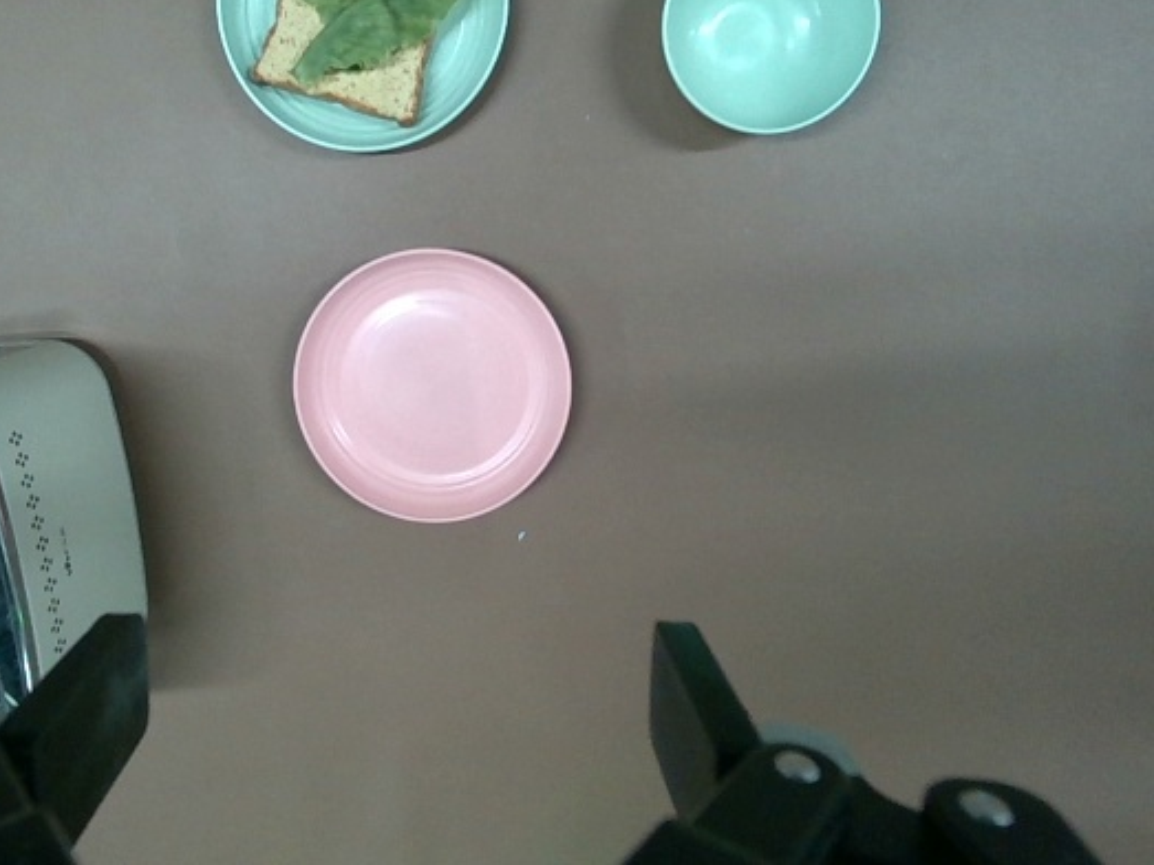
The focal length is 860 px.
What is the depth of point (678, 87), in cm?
59.5
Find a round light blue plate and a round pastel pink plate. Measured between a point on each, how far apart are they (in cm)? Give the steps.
Round light blue plate: pixel (464, 54), depth ≈ 58.9 cm
Round pastel pink plate: pixel (431, 358), depth ≈ 62.8 cm
Offset in the image plane ≈ 21.2 cm
Depth offset = 62.8 − 58.9 = 3.9 cm
Distance = √(offset in the image plane² + depth offset²) = √(21.2² + 3.9²) = 21.6 cm
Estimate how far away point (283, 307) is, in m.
0.633
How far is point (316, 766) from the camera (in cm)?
68.5
